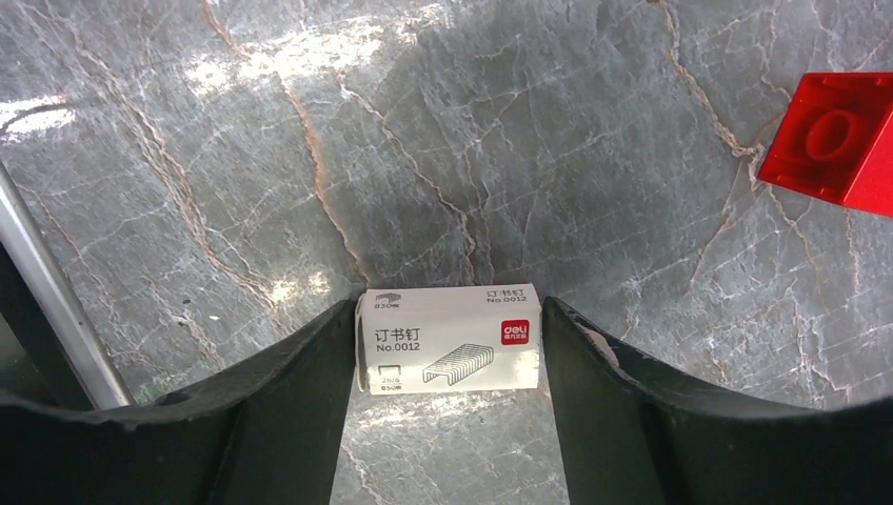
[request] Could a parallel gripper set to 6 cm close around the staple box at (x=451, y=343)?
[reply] Yes.
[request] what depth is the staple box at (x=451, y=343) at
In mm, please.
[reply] Estimated at 138 mm.
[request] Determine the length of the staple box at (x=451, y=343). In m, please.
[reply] I'd put the staple box at (x=451, y=343) at 0.06 m.
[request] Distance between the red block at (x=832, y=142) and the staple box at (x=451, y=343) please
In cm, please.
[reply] I get 12 cm.
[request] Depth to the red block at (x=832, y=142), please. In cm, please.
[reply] 12 cm, roughly.
